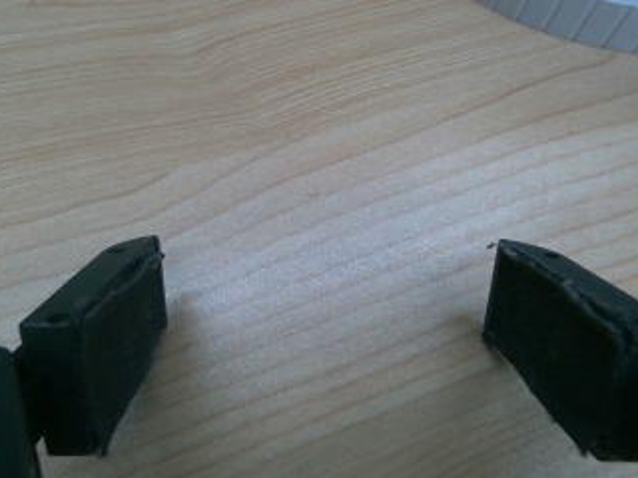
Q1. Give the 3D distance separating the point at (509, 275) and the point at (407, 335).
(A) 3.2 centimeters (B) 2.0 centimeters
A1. A

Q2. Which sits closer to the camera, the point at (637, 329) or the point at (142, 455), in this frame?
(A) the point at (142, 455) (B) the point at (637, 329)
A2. B

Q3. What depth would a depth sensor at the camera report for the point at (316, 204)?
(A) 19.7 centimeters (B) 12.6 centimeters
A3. B

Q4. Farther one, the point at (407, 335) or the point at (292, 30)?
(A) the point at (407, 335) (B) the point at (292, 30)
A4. B

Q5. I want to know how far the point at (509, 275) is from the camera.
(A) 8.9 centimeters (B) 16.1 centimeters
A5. A

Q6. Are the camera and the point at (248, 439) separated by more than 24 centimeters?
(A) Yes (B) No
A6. B

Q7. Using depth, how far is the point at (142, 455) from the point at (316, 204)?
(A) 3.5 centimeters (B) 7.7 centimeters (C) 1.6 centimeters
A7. B

